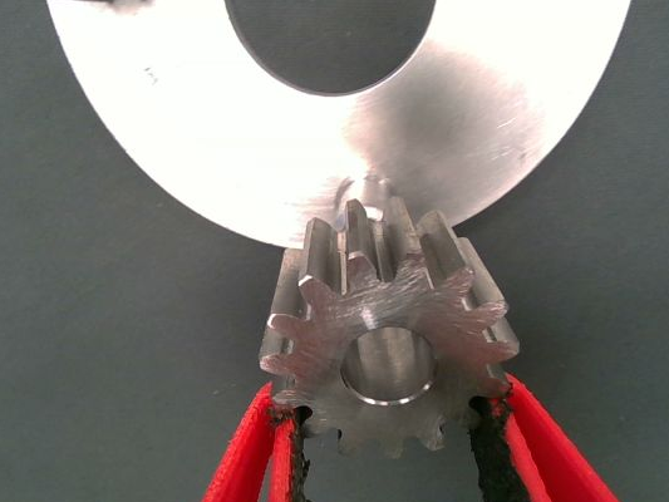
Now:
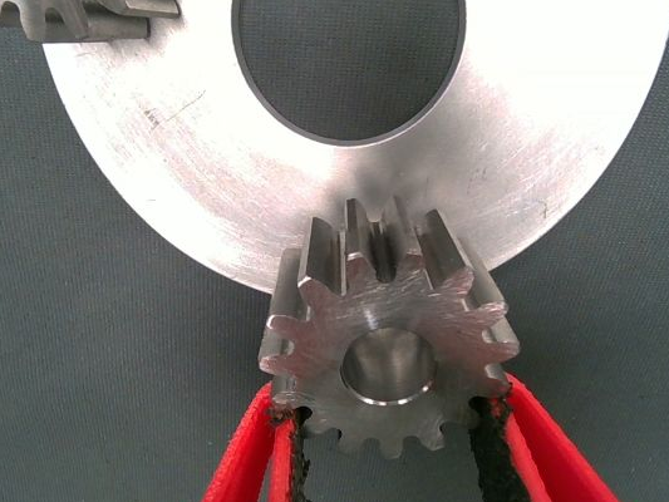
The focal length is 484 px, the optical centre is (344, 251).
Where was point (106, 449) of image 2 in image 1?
[121, 398]
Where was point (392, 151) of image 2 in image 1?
[376, 103]
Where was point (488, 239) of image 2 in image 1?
[470, 184]
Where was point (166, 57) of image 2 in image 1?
[162, 15]
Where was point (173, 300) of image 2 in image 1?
[178, 252]
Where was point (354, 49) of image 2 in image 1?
[337, 4]
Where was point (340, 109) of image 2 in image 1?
[326, 63]
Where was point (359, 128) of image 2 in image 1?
[345, 81]
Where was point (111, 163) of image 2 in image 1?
[115, 119]
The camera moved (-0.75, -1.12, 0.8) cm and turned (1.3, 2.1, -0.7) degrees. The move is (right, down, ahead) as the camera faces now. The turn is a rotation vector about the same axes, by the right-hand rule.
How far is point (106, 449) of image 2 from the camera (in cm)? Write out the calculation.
Match in image 1: (121, 398)
Lens distortion: small
Without the rotation = (121, 398) rotated by (-1.3, -2.1, 0.7) degrees = (95, 410)
Parallax in y = 410 - 449 = -39 px
Pixels from centre = 410 - 251 = 159 px
Depth = (focal length * move down - pixels from centre * move ahead) / parallax = (484 * (-1.12) - 159 * 0.8) / (-39) = (-542.08 - 127.2) / (-39) = -669.28 / (-39) = 17.2 cm
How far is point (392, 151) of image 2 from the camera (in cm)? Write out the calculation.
Match in image 1: (376, 103)
Lens distortion: small
Without the rotation = (376, 103) rotated by (-1.3, -2.1, 0.7) degrees = (360, 115)
Parallax in y = 115 - 151 = -36 px
Pixels from centre = 115 - 251 = -136 px
Depth = (focal length * move down - pixels from centre * move ahead) / parallax = (484 * (-1.12) - (-136) * 0.8) / (-36) = (-542.08 - (-108.8)) / (-36) = -433.28 / (-36) = 12.0 cm
